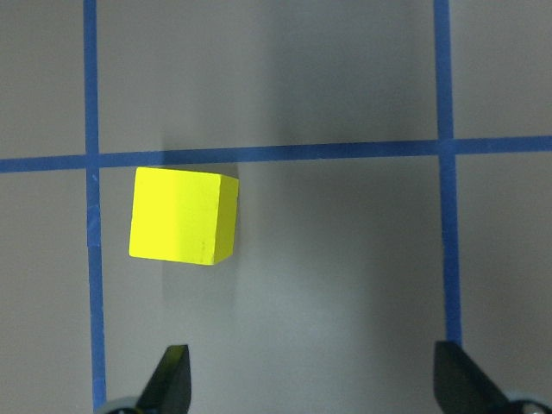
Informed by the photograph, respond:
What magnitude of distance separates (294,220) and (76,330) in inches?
7.25

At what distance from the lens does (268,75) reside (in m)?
0.28

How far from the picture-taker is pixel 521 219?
10.39 inches

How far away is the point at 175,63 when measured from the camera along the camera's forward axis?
0.933 ft

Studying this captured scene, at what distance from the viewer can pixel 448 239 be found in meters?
0.27

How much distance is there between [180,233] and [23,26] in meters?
0.21

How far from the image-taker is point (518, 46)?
0.26 metres

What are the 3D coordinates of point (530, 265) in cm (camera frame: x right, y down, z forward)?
(16.2, 3.9, 26.5)

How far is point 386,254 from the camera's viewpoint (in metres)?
0.27

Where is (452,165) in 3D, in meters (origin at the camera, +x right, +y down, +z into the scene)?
(0.112, -0.027, 0.267)

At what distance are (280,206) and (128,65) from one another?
0.487 feet

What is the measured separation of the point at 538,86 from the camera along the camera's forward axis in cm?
25.9

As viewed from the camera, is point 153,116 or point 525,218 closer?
point 525,218

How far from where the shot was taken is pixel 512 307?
0.875ft

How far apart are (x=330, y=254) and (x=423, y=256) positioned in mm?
62

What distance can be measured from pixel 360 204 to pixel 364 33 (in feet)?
0.38

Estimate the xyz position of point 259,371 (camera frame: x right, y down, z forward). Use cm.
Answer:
(-1.7, 11.7, 28.7)

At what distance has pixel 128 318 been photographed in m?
0.30

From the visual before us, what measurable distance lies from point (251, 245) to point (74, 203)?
5.32 inches
